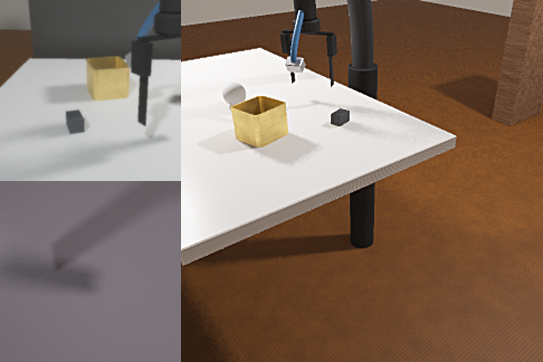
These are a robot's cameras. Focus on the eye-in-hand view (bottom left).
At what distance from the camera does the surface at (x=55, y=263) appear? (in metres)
0.116 m.

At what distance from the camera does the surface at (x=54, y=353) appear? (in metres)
0.163 m.

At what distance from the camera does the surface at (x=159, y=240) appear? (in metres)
0.109 m.

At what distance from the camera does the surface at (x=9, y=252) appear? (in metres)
0.112 m.

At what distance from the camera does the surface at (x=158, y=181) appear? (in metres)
0.093 m.

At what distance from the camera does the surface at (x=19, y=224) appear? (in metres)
0.103 m.

